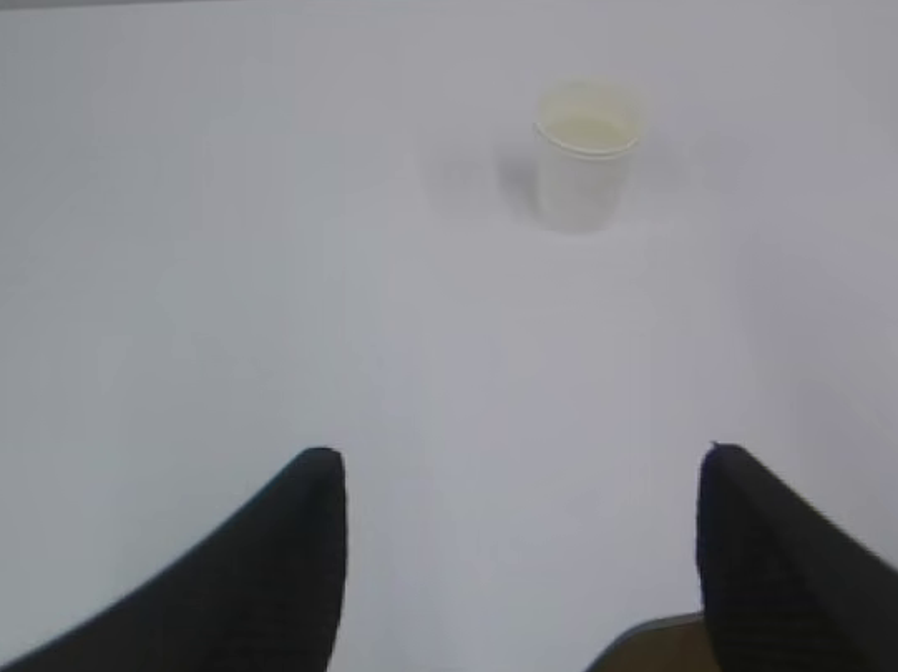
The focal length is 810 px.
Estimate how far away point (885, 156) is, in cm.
60.9
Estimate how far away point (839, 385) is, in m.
0.477
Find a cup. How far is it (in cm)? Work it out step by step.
Position in the image: (586, 125)
Endpoints: (588, 82), (588, 231)
Apparent span = 231 - 82 = 149 px
True span ≈ 9.6 cm
Distance from the camera = focal length · true span / apparent span = 810 · 9.6 / 149 = 52.2 cm
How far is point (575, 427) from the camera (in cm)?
45.2
